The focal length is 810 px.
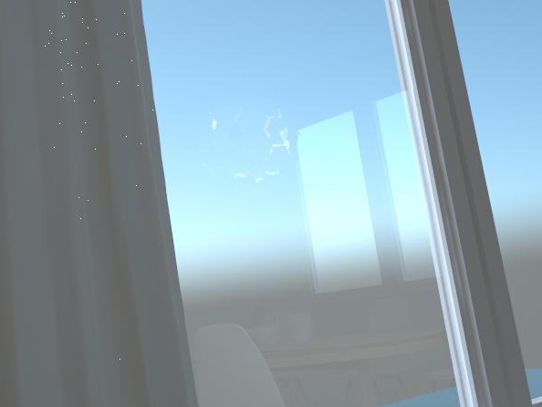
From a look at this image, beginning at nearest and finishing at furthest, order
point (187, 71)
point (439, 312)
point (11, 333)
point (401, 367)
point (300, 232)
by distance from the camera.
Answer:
point (11, 333) → point (187, 71) → point (300, 232) → point (401, 367) → point (439, 312)

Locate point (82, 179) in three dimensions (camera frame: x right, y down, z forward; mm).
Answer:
(-279, -35, 1185)

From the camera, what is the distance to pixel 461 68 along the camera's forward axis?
2145 mm

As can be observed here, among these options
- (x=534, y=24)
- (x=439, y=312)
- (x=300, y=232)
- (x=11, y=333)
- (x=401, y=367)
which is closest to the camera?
(x=11, y=333)

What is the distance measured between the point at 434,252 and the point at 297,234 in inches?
17.3

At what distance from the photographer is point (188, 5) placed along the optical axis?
5.32ft

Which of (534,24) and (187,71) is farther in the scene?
(534,24)

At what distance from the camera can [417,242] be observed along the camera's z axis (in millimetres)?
1944

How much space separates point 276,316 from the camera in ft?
5.33

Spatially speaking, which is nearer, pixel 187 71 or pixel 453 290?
pixel 187 71

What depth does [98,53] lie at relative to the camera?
1.23 meters

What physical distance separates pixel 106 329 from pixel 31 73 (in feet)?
1.27

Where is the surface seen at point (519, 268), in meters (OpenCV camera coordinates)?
(0.65, 0.17, 2.19)

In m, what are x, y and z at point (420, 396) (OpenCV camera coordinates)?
(0.32, 0.42, 1.85)

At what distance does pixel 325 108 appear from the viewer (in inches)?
72.0

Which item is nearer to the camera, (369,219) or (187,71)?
(187,71)

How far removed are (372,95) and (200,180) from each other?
581mm

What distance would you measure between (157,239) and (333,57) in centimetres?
81

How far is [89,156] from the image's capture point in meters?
1.20

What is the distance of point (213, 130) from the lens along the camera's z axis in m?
1.61

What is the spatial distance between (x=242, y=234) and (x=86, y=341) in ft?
1.78

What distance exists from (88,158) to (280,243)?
0.57 metres

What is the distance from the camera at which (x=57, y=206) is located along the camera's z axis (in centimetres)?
114
